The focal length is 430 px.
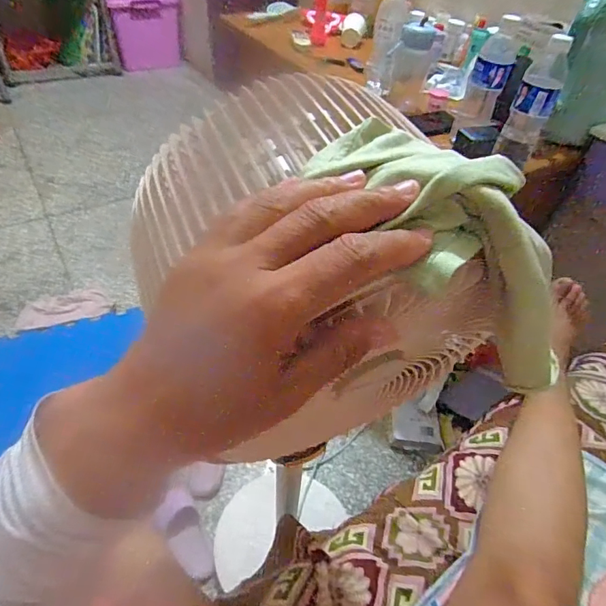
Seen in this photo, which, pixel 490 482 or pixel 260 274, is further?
pixel 490 482

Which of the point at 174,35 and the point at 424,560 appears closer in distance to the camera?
the point at 424,560

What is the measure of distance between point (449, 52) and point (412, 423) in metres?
0.959

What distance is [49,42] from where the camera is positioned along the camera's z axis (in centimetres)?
210.2

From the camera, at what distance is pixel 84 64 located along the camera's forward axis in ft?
7.452

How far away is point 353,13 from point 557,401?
1.111m

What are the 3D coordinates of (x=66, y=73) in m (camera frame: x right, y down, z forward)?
(-1.236, -1.197, 2.269)

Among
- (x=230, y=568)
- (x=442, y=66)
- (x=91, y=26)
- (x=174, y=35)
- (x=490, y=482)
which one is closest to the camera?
(x=490, y=482)

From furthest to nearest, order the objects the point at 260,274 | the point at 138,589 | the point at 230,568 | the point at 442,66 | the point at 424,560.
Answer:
the point at 442,66 → the point at 230,568 → the point at 424,560 → the point at 138,589 → the point at 260,274

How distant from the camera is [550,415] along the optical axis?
645 mm

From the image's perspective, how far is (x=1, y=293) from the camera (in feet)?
4.469

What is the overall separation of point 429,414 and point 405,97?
0.777 meters

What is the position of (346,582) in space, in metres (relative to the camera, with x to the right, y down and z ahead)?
(0.052, 0.337, 0.523)

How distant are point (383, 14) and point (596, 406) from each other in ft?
3.364

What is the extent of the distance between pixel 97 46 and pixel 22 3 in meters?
0.345

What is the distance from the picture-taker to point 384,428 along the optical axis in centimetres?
115.1

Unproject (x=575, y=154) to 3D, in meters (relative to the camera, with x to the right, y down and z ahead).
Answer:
(0.515, -0.282, 0.823)

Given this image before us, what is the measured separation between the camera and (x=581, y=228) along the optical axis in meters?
0.864

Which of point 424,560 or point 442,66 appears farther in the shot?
point 442,66

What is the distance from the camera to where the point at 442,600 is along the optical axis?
1.611 feet

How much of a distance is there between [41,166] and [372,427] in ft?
5.274

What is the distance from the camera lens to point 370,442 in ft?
3.722

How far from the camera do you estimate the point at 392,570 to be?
0.527m
